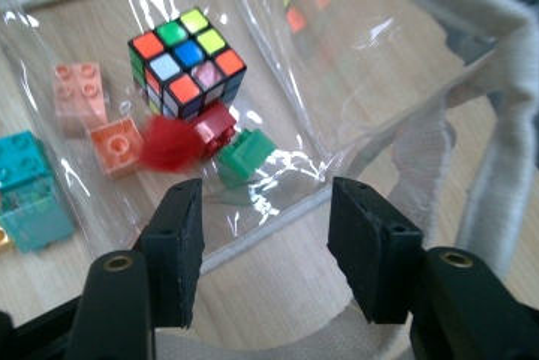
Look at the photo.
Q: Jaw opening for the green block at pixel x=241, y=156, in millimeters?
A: 34
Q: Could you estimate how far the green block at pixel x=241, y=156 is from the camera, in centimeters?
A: 23.4
